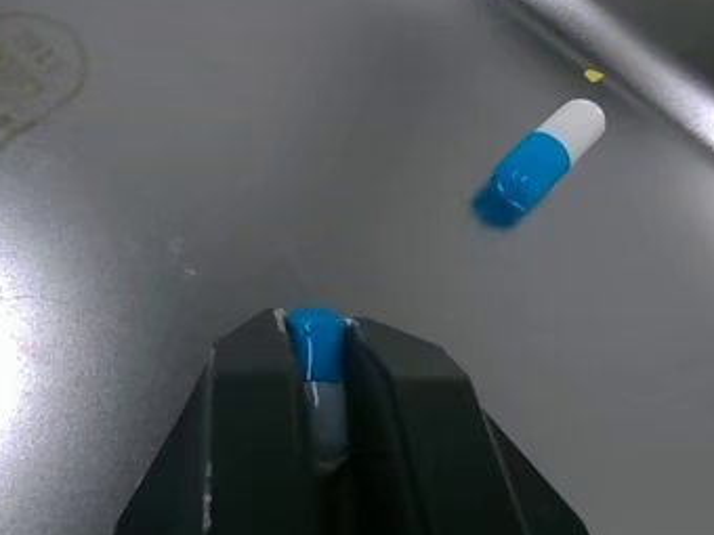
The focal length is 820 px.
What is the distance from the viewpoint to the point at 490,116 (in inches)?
5.15

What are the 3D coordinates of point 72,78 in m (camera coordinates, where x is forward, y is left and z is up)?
(0.114, 0.041, 0.027)

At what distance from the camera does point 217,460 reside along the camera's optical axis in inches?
2.67

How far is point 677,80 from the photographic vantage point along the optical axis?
140mm

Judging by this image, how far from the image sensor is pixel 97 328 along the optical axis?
0.099 meters

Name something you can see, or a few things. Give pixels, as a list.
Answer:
- held capsule [313,370]

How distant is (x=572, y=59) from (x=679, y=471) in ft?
0.221

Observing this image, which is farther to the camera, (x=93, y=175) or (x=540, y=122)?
(x=540, y=122)

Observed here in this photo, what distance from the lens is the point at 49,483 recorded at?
8.9 cm

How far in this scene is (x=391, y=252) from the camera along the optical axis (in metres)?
0.115

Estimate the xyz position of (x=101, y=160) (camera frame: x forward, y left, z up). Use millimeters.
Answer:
(110, 35, 15)

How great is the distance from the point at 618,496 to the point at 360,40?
7.6 cm

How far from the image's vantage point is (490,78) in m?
0.134

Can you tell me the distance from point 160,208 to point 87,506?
40 mm

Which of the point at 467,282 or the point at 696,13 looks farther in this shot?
the point at 696,13

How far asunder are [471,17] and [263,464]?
0.314 ft

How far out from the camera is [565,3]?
0.143 meters

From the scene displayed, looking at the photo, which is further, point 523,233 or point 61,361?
point 523,233
